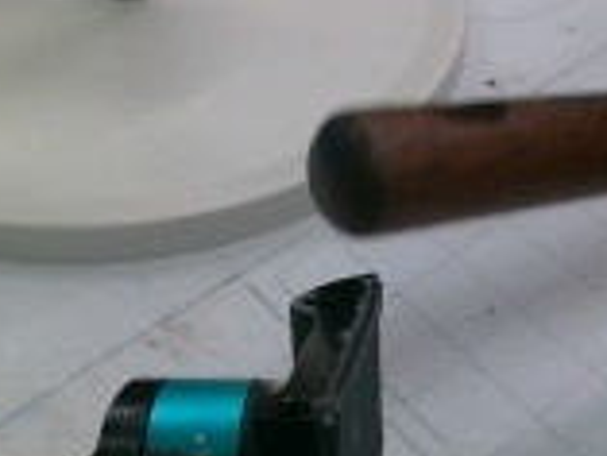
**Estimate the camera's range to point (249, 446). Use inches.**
Looks like 3.2 inches.

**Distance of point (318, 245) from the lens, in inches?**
Around 8.6 inches.

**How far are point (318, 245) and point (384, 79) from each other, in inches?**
Looks like 2.3 inches.

